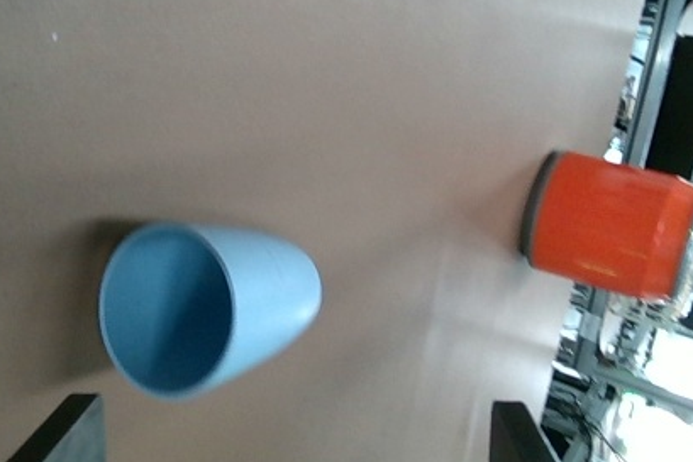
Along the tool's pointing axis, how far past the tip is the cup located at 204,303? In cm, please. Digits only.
18.8

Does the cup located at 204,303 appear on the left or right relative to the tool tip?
left

